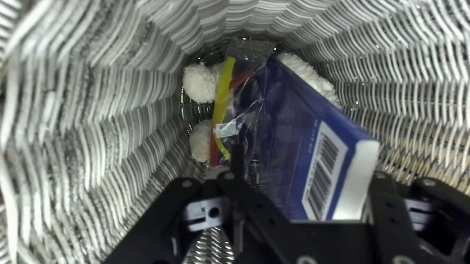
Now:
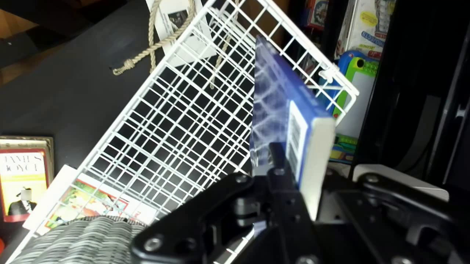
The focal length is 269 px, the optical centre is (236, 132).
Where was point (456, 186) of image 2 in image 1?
out of view
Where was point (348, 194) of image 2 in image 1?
on the gripper
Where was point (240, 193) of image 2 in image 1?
on the gripper
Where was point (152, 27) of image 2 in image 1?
out of view
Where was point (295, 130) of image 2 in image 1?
moved
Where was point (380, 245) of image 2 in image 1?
on the gripper
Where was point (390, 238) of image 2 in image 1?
on the gripper
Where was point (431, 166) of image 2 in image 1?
out of view
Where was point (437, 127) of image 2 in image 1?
out of view
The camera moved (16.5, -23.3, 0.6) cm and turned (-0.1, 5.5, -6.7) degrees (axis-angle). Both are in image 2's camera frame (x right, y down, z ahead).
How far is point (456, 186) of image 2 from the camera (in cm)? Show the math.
Match in image 1: out of view, so can't triangulate
Depth by eye ≈ 65.8 cm
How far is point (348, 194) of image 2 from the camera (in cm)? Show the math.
Match in image 1: it moves with the camera, so can't triangulate
Depth by eye ≈ 10.2 cm
